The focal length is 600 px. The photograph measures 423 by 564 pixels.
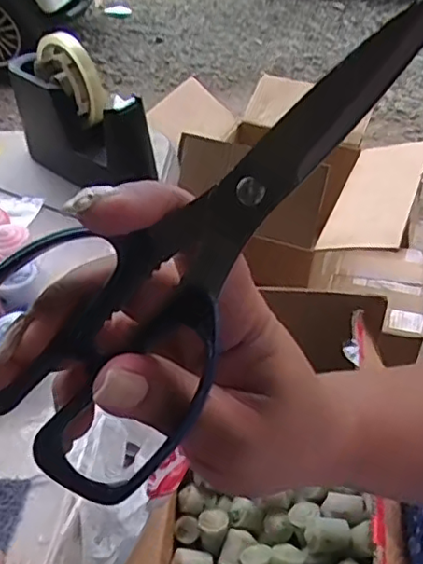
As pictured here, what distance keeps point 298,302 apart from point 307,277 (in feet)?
1.331

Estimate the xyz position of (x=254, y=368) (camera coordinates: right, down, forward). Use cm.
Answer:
(1.4, 2.9, 19.4)

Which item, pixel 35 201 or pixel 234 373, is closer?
pixel 234 373

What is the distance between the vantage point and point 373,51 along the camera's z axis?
0.165 meters

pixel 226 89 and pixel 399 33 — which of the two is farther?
pixel 226 89

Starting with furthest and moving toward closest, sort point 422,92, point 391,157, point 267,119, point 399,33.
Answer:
1. point 422,92
2. point 267,119
3. point 391,157
4. point 399,33

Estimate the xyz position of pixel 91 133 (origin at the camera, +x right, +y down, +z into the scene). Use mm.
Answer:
(-120, -148, 613)

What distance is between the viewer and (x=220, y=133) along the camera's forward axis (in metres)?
1.207

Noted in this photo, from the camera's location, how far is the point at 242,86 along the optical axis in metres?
2.588

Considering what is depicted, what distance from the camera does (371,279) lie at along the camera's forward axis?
3.891 ft

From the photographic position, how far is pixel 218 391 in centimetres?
19.3

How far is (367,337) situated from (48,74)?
19.31 inches

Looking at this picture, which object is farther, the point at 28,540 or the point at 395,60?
the point at 28,540

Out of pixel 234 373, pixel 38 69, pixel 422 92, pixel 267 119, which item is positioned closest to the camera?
pixel 234 373

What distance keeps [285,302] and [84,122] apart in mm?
340

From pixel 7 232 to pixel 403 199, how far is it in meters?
0.663

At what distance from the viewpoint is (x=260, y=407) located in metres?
0.192

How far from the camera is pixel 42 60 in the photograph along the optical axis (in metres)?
0.624

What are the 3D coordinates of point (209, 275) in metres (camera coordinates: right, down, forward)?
(0.000, -0.002, 0.176)

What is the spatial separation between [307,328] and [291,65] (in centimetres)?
224.9

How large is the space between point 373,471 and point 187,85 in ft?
3.280

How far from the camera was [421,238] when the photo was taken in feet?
5.809

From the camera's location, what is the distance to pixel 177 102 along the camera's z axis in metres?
1.123
